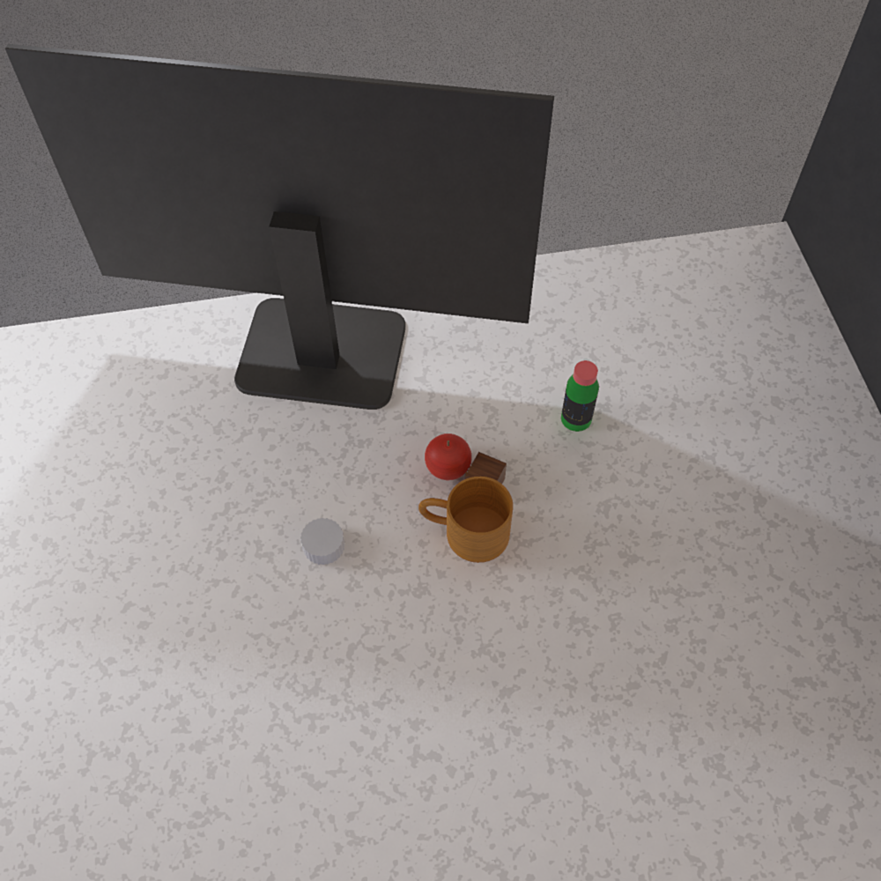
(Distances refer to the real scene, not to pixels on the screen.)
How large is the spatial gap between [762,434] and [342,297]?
58.8 centimetres

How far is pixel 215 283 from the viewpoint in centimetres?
131.9

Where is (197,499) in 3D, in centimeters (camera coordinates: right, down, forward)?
(-31.3, 7.6, 130.2)

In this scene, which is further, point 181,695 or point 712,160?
point 712,160

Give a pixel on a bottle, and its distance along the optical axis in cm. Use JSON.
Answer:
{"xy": [581, 396], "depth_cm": 128.8}

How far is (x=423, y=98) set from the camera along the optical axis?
1018 mm

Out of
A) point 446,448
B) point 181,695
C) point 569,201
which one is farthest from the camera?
point 569,201

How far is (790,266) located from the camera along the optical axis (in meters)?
1.51

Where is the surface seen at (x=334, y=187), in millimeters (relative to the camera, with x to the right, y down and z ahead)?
(-120, -287, 1141)

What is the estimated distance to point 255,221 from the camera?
1.21 m

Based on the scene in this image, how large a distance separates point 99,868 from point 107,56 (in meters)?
0.85

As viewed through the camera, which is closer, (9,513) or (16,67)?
(16,67)

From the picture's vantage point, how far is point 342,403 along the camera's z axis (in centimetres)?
137.0

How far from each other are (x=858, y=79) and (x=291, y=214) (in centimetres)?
75.0

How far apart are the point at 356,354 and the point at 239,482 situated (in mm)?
247

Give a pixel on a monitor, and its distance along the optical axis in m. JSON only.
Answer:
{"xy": [300, 201], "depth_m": 1.168}

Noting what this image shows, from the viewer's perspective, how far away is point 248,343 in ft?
4.67

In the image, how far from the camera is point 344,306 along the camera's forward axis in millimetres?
1458

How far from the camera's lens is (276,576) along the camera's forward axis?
1244 mm
